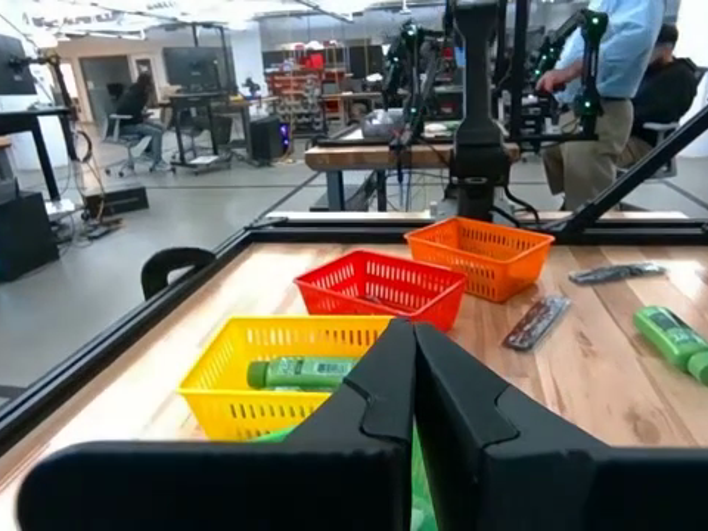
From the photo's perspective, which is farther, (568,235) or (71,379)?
(568,235)

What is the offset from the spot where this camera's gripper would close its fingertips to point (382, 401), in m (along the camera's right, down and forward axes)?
(-0.009, -0.001, -0.041)

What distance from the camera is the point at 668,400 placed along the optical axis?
16.97 inches

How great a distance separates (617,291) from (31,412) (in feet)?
2.34

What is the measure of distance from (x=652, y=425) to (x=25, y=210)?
382.0cm

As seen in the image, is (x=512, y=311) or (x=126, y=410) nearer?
(x=126, y=410)

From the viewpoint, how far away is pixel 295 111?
4.63m

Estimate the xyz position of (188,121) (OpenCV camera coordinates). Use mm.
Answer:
(-1634, -1419, 4759)

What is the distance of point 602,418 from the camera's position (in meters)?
0.42

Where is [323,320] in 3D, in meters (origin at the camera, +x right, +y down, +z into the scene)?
(-0.031, 0.057, 0.496)

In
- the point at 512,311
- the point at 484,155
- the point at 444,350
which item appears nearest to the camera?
the point at 444,350

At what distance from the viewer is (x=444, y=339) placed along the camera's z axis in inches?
3.67

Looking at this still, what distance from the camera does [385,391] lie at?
7.1cm

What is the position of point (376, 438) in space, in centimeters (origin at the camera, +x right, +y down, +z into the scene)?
(0.3, 2.1, 5.8)

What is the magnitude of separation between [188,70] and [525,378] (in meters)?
4.88

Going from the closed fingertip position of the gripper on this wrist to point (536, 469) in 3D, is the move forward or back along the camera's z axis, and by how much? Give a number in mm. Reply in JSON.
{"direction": "back", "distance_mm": 66}

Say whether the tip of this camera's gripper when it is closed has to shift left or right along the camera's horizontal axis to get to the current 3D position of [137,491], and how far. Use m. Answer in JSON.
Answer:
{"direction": "left", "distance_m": 0.029}

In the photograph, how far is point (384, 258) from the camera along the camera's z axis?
0.66 meters

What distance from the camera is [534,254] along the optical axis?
0.65 m

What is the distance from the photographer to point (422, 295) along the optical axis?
0.63m

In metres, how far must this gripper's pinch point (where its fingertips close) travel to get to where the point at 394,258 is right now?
0.55

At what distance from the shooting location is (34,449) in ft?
1.43

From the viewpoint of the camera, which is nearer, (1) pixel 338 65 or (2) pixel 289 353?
(2) pixel 289 353

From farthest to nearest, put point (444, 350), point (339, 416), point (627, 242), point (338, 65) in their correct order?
point (338, 65) → point (627, 242) → point (444, 350) → point (339, 416)

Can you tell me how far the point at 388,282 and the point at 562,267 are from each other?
0.30m

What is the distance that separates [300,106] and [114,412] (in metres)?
4.46

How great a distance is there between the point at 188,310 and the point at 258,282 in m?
0.13
